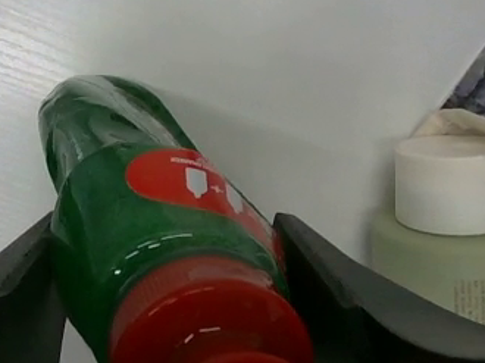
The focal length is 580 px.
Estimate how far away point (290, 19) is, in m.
0.267
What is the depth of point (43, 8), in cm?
25.2
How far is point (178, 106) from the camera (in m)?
0.267
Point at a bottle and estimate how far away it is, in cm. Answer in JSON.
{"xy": [169, 278], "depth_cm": 8.4}
